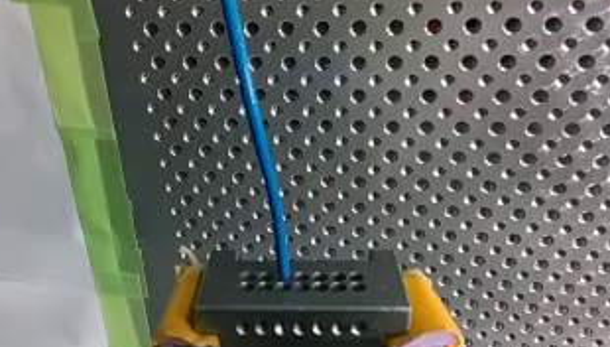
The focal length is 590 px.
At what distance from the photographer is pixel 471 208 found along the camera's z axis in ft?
1.255

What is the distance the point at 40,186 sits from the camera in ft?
1.419

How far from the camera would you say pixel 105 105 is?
382 millimetres

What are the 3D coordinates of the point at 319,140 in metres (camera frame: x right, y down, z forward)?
(0.009, -0.020, 0.373)

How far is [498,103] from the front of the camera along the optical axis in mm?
343

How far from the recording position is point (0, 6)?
1.173 feet

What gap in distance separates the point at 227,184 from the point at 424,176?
0.131 meters

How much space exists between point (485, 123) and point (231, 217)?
0.594ft

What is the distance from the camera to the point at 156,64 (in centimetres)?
36.5

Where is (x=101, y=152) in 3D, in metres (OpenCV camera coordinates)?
(-0.139, -0.014, 0.402)

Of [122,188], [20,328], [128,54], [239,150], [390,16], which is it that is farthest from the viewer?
[20,328]

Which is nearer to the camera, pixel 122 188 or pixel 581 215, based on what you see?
pixel 581 215

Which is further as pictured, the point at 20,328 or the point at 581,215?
the point at 20,328

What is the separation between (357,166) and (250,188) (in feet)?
0.245

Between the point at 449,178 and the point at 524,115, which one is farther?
the point at 449,178

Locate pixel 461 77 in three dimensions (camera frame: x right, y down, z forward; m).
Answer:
(0.088, -0.053, 0.338)

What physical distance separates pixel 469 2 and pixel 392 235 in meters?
0.161

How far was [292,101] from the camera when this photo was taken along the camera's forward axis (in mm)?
362

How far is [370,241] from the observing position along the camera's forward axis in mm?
414

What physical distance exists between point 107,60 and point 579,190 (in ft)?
0.979

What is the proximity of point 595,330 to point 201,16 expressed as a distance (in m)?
0.342

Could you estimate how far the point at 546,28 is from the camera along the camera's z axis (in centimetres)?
31.9

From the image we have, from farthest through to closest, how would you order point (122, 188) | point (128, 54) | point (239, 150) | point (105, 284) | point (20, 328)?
point (20, 328), point (105, 284), point (122, 188), point (239, 150), point (128, 54)
